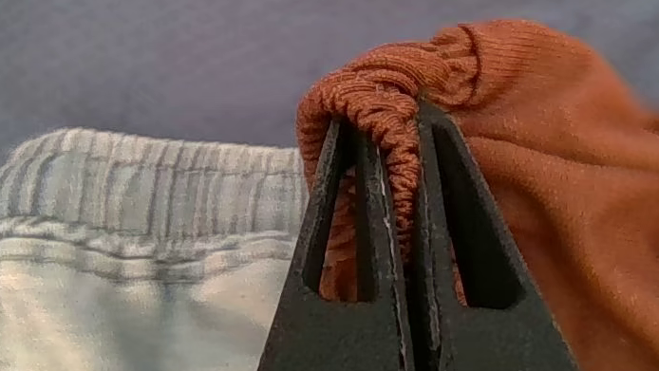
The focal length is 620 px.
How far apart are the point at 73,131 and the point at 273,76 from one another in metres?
0.072

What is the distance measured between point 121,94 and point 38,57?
3.8 cm

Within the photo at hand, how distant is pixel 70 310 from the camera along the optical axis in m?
0.188

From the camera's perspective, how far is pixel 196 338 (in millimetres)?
192

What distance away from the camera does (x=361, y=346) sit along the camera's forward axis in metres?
0.078

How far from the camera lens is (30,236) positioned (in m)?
0.189

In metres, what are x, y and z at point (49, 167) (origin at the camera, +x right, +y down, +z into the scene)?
(-0.088, -0.006, 0.196)

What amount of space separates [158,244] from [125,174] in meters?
0.025

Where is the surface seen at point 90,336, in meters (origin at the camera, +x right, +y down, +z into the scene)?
(-0.071, 0.045, 0.188)

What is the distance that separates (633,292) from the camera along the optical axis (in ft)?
0.582

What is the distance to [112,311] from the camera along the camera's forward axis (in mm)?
189

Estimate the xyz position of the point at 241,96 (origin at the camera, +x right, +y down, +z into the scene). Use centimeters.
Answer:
(-3.2, -3.3, 22.6)

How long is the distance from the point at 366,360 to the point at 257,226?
0.401ft

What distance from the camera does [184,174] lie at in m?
0.197

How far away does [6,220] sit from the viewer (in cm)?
19.5

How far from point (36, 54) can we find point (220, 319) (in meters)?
0.129

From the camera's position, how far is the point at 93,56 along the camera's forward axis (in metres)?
0.233

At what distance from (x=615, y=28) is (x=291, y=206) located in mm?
140
